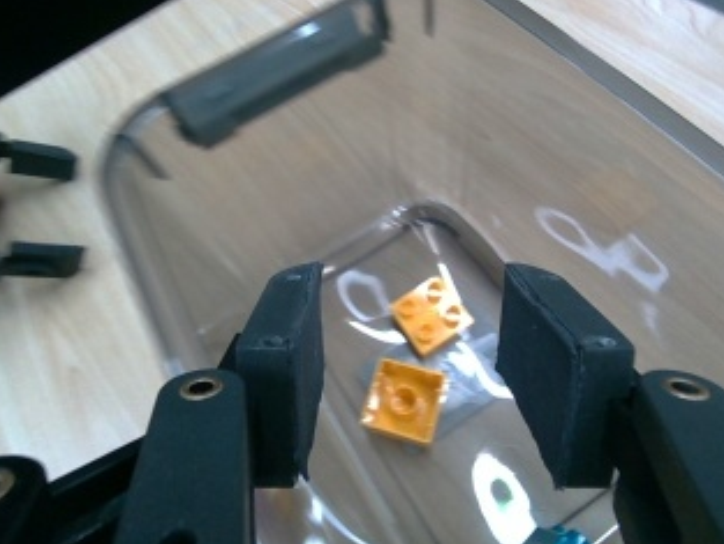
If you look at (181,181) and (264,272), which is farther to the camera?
(264,272)

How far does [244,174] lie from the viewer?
22.9 centimetres

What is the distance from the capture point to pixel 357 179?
0.893ft

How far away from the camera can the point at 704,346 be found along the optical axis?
239 millimetres

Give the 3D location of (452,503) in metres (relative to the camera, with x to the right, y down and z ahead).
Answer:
(0.041, 0.105, 0.226)

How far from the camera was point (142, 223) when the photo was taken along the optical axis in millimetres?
162

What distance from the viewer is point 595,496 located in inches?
8.57

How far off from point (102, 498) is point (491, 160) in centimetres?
22.2

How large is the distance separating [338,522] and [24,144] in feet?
0.997

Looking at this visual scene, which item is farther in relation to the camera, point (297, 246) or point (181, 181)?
point (297, 246)

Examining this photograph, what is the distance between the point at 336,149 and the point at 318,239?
6.2cm

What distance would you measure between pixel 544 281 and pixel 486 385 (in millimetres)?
169

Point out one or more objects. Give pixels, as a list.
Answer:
- blue brick (553,538)

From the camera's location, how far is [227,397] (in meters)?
0.065

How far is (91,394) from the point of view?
0.279 meters

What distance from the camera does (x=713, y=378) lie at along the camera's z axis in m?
0.232

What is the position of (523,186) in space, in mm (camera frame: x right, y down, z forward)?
(77, -41, 239)

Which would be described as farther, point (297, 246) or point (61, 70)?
point (61, 70)
